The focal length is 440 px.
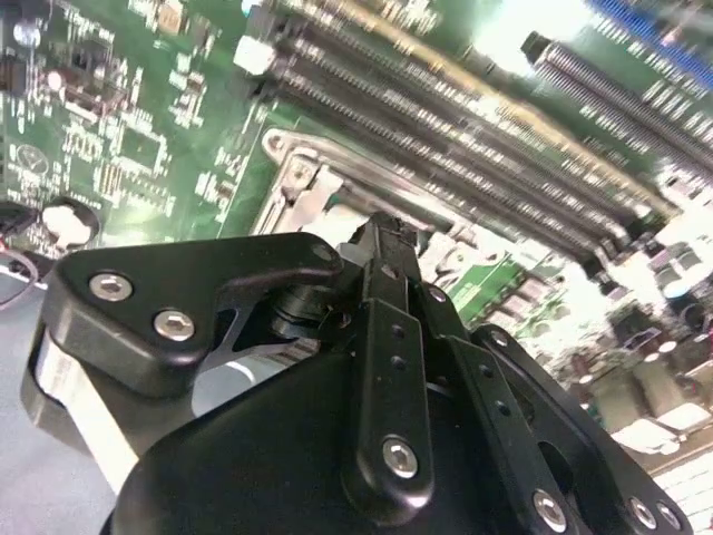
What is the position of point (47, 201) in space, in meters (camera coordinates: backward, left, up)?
(-0.187, 0.131, 0.027)

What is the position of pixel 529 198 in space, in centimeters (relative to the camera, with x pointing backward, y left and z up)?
(-16.0, -6.4, 2.4)

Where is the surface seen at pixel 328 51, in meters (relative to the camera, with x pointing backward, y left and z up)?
(-0.136, 0.008, 0.066)

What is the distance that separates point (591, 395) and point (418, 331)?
0.539 ft

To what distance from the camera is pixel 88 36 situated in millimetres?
144

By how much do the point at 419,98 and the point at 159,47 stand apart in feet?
0.284

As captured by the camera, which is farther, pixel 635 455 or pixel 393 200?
pixel 635 455

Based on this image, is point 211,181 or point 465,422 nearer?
point 465,422

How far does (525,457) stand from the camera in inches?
2.87

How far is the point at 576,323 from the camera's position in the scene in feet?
0.640

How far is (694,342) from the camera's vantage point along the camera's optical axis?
0.619 ft

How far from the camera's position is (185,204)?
0.180 meters

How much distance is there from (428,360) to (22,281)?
0.660 feet

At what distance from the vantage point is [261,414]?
6.7 centimetres

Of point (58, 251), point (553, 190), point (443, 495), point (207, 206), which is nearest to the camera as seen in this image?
point (443, 495)

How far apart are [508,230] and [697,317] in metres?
0.081

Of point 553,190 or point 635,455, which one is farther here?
point 635,455

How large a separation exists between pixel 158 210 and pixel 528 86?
147 millimetres

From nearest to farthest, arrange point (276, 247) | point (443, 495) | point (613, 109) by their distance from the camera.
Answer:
point (443, 495)
point (276, 247)
point (613, 109)

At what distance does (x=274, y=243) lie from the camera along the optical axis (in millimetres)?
103

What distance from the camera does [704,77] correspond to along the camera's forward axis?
0.128 metres

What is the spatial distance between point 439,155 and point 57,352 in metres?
0.125

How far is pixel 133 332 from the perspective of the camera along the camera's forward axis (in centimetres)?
6.5
